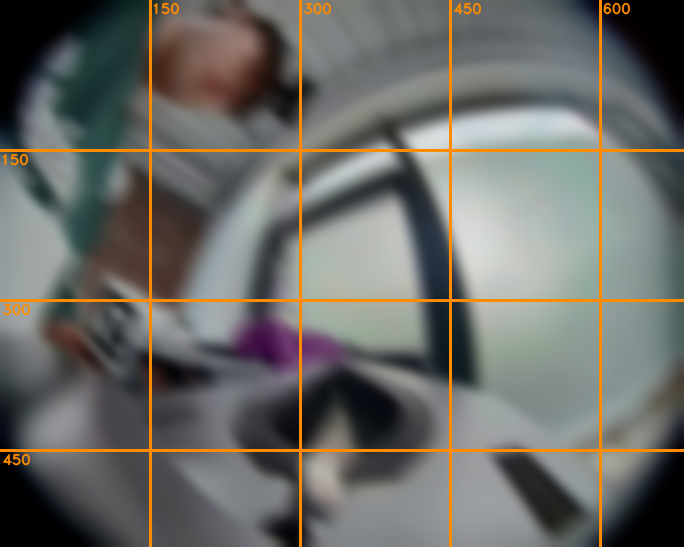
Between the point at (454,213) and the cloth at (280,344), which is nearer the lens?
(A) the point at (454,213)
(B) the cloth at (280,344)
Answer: (B) the cloth at (280,344)
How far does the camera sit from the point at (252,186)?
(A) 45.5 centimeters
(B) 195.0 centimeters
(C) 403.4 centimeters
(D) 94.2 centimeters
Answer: (D) 94.2 centimeters
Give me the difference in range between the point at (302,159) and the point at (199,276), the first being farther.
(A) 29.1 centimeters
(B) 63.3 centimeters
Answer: (A) 29.1 centimeters
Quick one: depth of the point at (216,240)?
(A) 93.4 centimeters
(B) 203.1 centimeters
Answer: (A) 93.4 centimeters
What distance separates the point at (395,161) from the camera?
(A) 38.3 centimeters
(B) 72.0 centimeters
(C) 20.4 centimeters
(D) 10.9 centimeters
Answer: (B) 72.0 centimeters
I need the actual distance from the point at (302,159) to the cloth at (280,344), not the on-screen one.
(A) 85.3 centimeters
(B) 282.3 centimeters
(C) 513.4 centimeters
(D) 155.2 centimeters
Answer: (D) 155.2 centimeters
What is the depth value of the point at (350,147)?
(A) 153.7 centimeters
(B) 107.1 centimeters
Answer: (B) 107.1 centimeters
